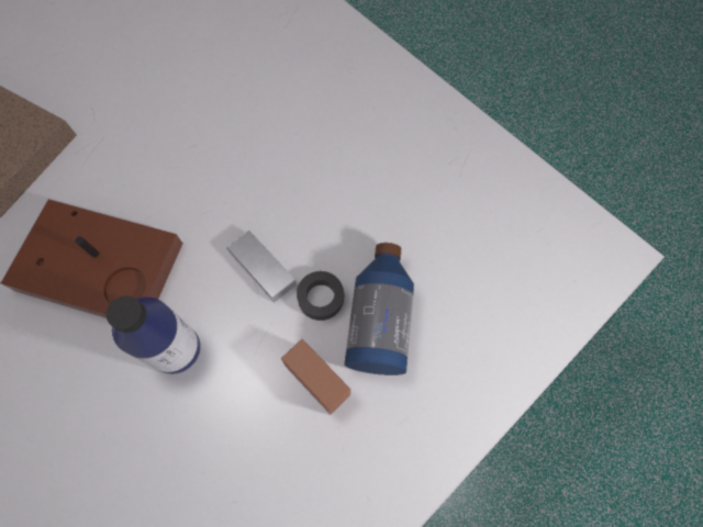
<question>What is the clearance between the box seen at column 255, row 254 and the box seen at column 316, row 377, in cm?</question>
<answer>6</answer>
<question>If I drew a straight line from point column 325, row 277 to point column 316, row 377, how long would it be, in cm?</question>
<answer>12</answer>
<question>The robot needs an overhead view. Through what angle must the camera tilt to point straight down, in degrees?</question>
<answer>22</answer>
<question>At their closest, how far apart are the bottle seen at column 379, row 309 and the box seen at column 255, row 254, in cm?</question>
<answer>7</answer>
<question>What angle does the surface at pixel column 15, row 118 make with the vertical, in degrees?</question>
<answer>90</answer>
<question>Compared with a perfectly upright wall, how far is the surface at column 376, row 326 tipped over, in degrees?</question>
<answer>81</answer>
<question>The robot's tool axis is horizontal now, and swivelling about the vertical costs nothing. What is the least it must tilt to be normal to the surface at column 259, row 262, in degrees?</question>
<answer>90</answer>
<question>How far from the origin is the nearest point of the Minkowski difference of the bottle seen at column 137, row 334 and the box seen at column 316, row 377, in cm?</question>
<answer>10</answer>
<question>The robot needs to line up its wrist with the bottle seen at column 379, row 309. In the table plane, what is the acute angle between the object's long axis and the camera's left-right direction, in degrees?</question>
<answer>83</answer>
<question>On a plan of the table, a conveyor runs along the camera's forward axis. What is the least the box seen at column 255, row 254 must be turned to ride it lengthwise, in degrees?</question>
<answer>44</answer>
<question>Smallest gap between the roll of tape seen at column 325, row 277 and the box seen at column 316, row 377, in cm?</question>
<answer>3</answer>
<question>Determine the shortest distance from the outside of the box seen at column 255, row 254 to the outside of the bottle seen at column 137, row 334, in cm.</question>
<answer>9</answer>
